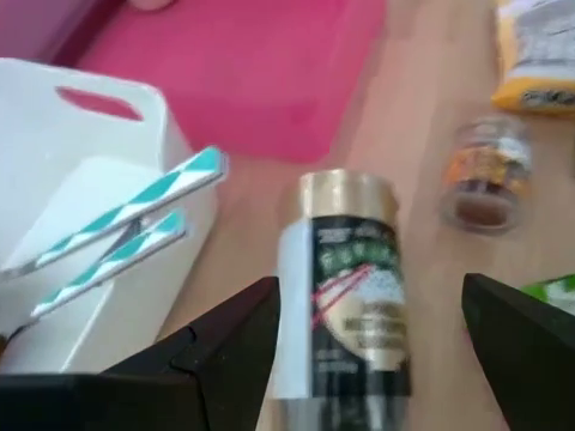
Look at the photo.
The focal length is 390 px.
<question>Check the distance from my fingertips to the spice jar near x=351, y=269.</question>
<answer>44 millimetres</answer>
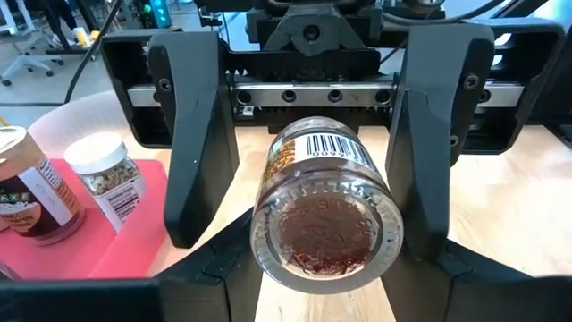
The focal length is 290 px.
<question>Check the distance from my fingertips to the jar near x=326, y=215.</question>
<answer>42 millimetres</answer>
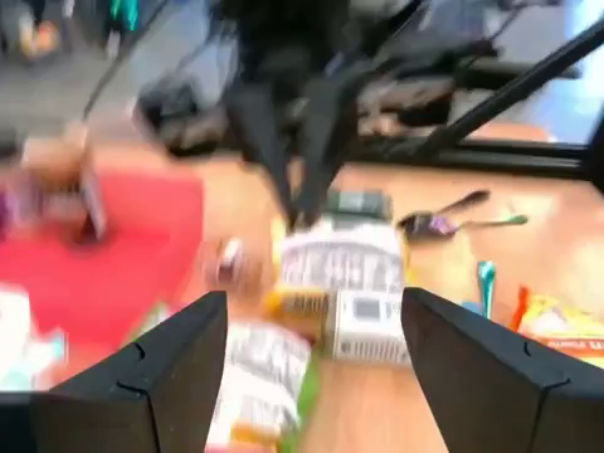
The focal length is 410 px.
<question>Check the distance from my fingertips to the packets near x=340, y=272.</question>
<answer>251 millimetres</answer>
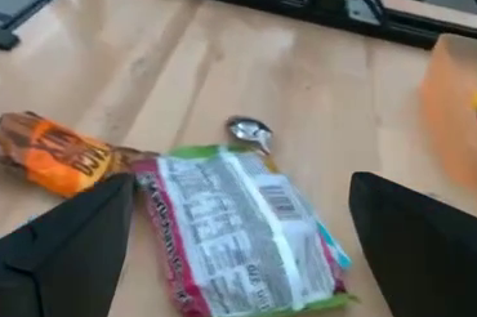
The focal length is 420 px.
<question>Check the distance from my fingertips to the orange candy pack.</question>
<answer>238 millimetres</answer>
